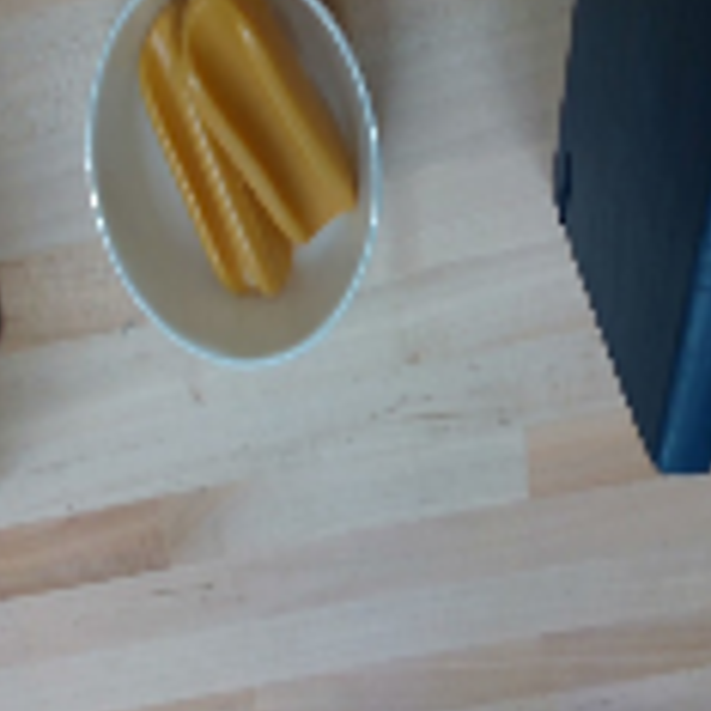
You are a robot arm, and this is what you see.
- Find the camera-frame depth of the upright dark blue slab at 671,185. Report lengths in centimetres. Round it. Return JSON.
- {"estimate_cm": 21}
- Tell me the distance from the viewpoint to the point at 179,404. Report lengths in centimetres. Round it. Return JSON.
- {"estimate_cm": 38}
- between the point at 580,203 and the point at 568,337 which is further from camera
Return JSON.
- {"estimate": "point at 568,337"}
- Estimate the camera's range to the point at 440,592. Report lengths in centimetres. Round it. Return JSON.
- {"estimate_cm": 42}
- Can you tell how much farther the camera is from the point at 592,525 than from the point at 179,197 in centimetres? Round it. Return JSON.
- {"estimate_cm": 6}
